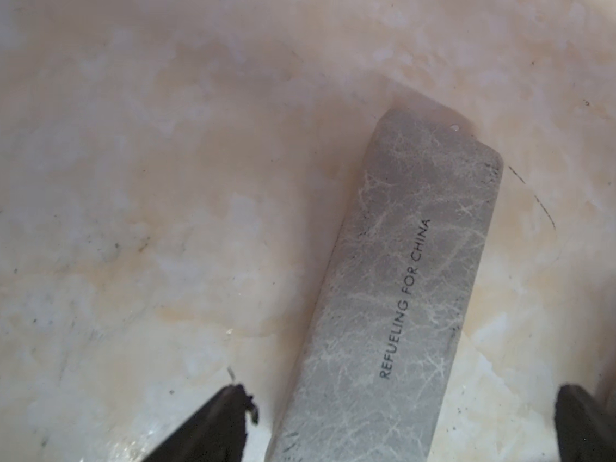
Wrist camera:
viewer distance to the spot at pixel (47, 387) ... 184 millimetres
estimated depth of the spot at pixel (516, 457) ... 191 millimetres
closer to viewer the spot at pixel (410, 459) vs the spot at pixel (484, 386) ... The spot at pixel (410, 459)
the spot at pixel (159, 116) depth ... 187 millimetres
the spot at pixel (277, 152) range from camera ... 189 millimetres
